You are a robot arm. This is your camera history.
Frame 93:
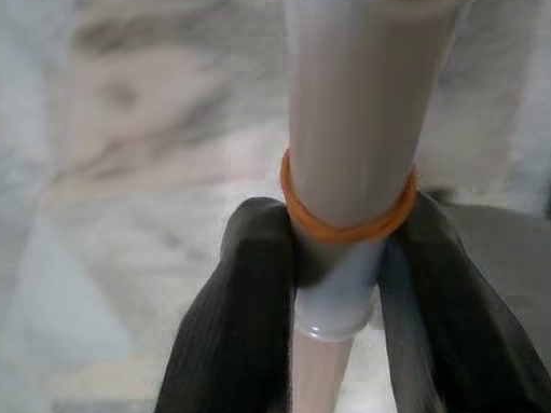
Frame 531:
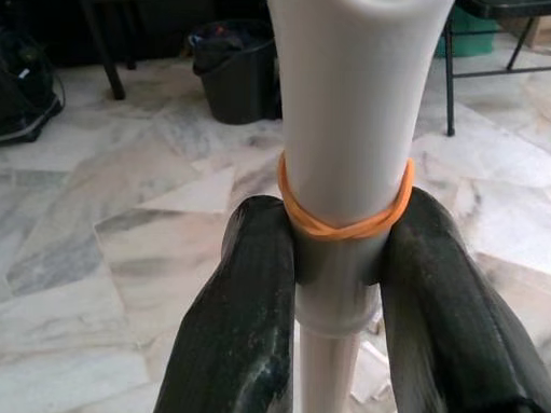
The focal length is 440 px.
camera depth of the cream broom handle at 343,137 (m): 0.063
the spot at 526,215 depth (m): 1.116
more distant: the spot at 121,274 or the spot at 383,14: spot at 121,274
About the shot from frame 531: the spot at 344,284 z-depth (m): 0.087
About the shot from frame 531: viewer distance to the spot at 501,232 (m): 1.078
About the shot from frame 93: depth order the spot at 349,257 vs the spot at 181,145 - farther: spot at 181,145
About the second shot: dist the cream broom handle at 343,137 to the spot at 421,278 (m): 0.024
